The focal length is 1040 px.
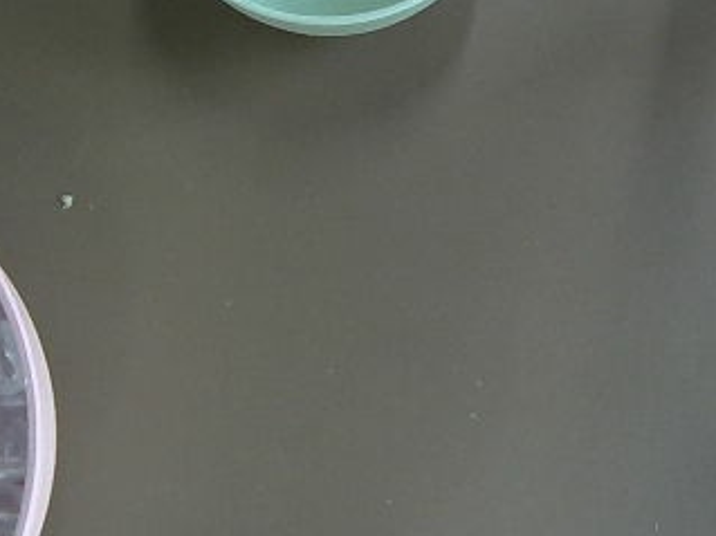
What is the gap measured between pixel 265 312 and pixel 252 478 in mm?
61

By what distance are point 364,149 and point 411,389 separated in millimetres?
95

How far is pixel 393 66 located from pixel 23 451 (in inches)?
7.87

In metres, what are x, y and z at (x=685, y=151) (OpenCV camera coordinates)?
(0.129, -0.046, 0.402)

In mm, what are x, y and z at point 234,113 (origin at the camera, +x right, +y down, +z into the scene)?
(-49, -62, 412)

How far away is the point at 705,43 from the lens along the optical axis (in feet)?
1.339

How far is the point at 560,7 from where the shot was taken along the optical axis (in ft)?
1.355

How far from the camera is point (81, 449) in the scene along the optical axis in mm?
396

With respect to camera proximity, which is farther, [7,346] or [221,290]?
[221,290]

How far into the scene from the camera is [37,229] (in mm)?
410

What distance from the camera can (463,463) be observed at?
38.9 centimetres

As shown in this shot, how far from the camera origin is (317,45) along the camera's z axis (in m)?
0.415

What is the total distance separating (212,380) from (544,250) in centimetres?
13.6

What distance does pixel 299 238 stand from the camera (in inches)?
15.89

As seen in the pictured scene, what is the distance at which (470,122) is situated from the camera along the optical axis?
408 mm

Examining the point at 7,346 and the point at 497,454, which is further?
the point at 497,454

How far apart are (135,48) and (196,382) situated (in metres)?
0.136

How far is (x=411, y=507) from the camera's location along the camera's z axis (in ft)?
1.270

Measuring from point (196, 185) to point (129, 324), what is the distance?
0.059 metres

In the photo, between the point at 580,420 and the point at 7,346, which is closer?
the point at 7,346

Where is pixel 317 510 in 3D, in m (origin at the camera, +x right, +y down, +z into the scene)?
(-0.015, 0.089, 0.389)
